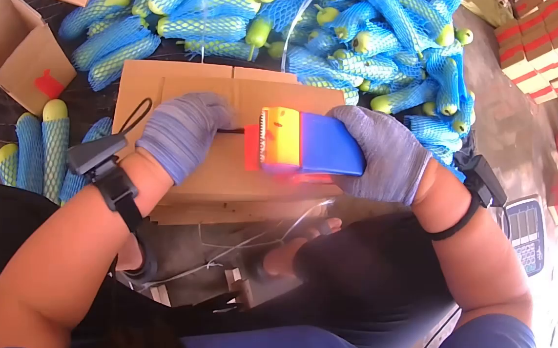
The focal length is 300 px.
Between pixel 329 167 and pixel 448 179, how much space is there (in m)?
0.149

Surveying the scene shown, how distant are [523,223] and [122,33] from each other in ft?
3.979

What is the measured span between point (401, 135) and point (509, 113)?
1.632 meters

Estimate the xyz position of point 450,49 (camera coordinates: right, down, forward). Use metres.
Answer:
(0.602, -0.449, 0.866)

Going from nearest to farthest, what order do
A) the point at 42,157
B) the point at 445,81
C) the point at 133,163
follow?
the point at 133,163 → the point at 42,157 → the point at 445,81

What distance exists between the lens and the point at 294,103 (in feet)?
1.396

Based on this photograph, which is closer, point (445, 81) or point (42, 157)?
point (42, 157)

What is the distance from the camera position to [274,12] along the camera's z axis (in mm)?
730

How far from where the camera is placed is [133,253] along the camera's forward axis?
573 millimetres

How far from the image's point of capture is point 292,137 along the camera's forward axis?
0.939ft

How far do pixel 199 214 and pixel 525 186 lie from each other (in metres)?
1.497

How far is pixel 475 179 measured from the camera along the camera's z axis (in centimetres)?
31.2

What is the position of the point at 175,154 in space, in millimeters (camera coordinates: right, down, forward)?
(-111, -22, 310)

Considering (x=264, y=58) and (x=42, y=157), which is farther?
(x=264, y=58)

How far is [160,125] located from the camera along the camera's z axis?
0.307 metres

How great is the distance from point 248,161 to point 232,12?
1.894 feet

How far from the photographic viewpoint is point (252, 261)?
2.379ft

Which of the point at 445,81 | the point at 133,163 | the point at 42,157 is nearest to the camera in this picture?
the point at 133,163

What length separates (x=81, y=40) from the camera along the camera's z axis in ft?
2.322

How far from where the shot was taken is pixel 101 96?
698mm

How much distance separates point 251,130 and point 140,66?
17.92 inches

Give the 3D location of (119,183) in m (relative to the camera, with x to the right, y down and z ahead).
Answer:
(-0.159, 0.008, 0.270)
